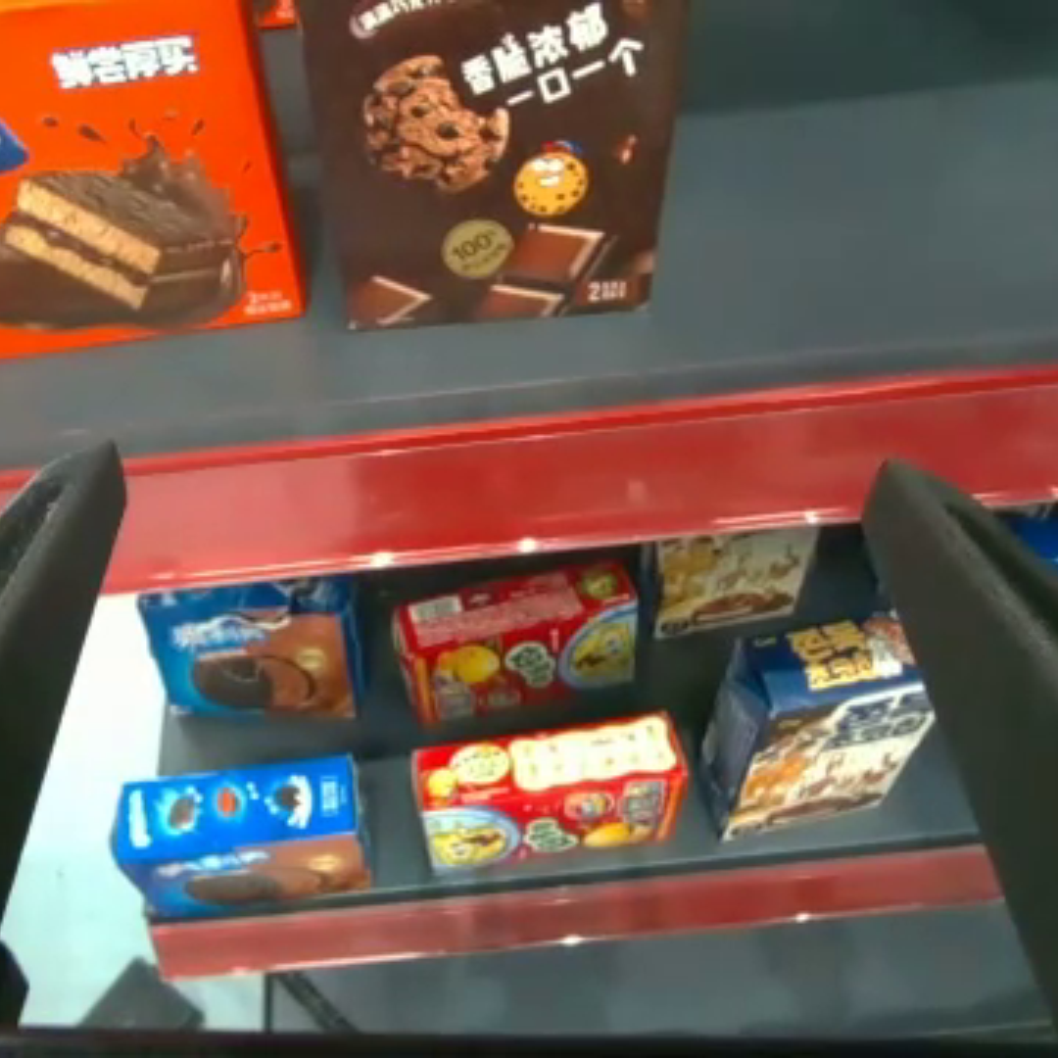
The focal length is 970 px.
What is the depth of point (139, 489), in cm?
17.7
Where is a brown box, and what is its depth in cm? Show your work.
Location: (492, 104)
Edge pixels: (324, 164), (665, 164)
Apparent span = 665 - 324 = 341 px
True span: about 5.8 cm
Depth = focal length * true span / apparent span = 970 * 5.8 / 341 = 16.5 cm
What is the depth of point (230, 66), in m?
0.153
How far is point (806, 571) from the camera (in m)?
0.458
